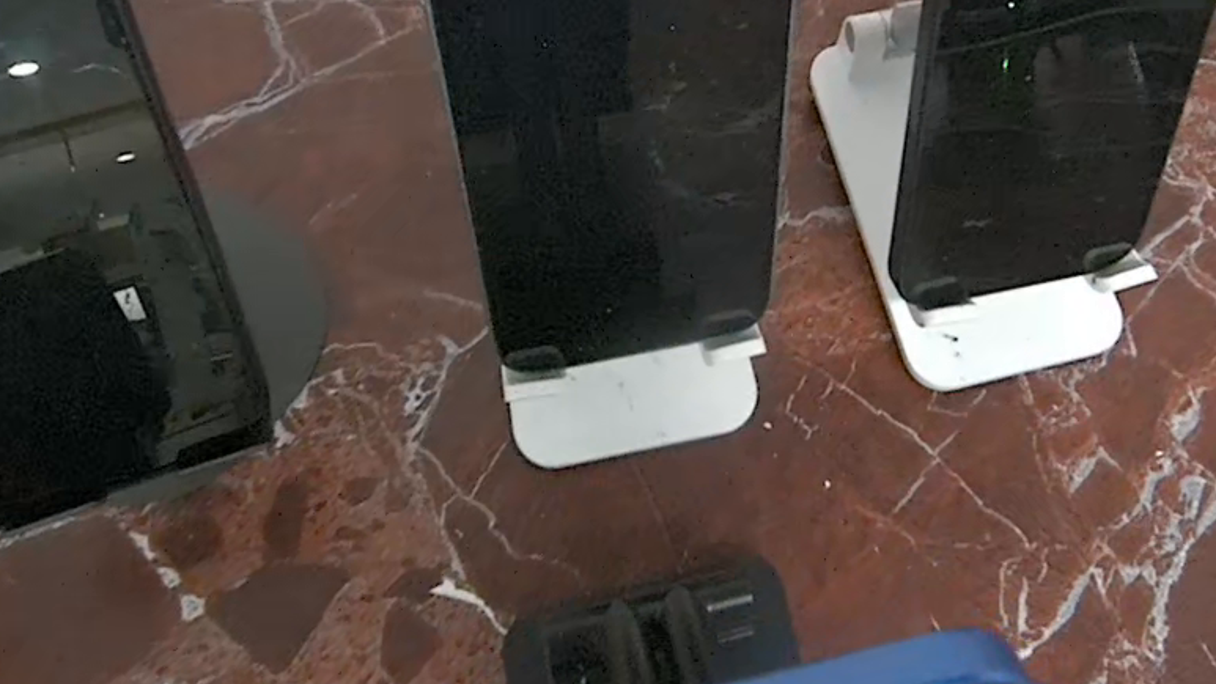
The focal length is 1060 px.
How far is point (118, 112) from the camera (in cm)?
20.7
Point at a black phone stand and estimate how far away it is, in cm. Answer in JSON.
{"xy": [694, 632], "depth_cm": 23.6}
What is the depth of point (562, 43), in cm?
20.3
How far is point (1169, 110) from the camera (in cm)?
25.8
